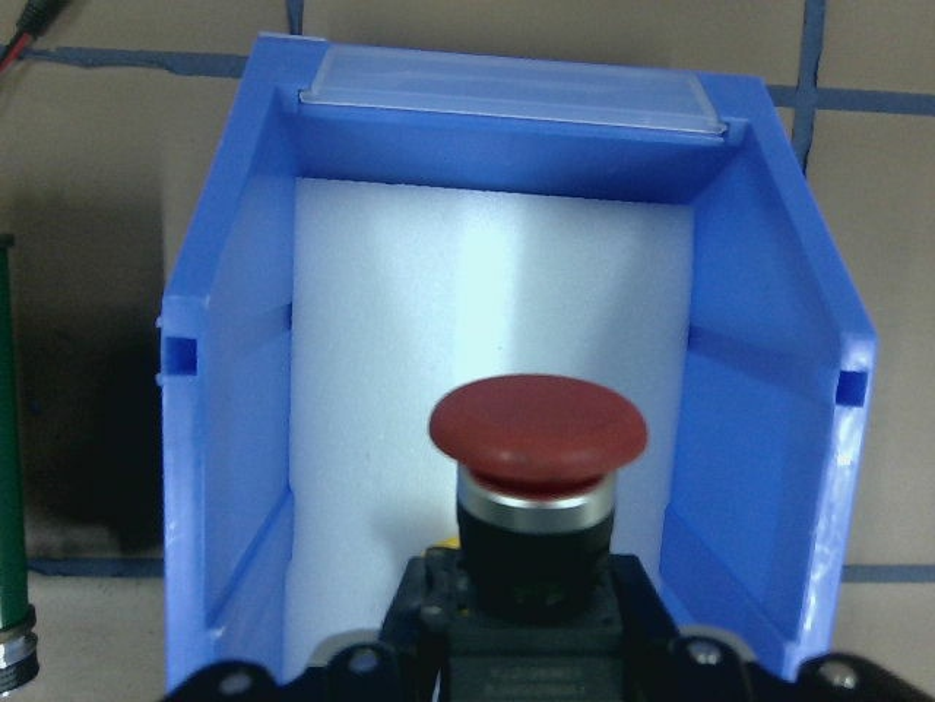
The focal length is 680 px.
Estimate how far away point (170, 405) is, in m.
0.185
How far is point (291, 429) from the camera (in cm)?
30.1
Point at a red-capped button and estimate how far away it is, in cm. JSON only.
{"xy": [541, 438], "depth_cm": 11.9}
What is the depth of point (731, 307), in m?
0.264
